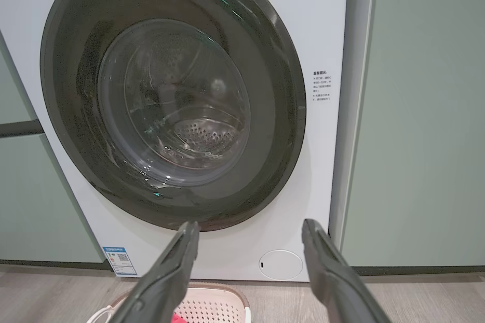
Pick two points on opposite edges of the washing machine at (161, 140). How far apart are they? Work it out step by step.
True span ≈ 59.7 cm
Edges: (49, 140), (335, 140)
Span in pixels = 335 - 49 = 286 px
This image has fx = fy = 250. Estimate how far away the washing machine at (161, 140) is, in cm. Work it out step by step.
Depth = focal length * true span / span in pixels = 250 * 59.7 / 286 = 52.2 cm
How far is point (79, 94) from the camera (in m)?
0.469
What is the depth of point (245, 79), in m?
0.420
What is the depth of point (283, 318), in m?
0.617
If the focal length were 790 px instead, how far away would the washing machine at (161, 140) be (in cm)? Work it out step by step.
Depth = focal length * true span / span in pixels = 790 * 59.7 / 286 = 164.9 cm
